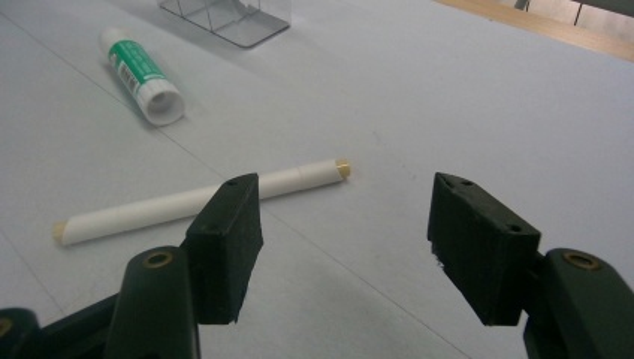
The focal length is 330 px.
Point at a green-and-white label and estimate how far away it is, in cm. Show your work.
Pixel: (135, 66)
Opposite edges: (118, 75), (146, 55)
Size in pixels = √((146 − 118)² + (75 − 55)²) = 34 px
Real size ≈ 2.2 cm
Depth = focal length × real size / size in pixels = 330 × 2.2 / 34 = 21.4 cm
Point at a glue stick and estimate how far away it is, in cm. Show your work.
Pixel: (153, 90)
Opposite edges: (126, 84), (156, 65)
Size in pixels = √((156 − 126)² + (84 − 65)²) = 36 px
Real size ≈ 2.2 cm
Depth = focal length × real size / size in pixels = 330 × 2.2 / 36 = 20.2 cm
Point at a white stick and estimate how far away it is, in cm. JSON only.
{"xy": [133, 216], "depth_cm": 15.5}
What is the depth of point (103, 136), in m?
0.202
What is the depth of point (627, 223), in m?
0.175
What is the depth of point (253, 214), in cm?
9.0
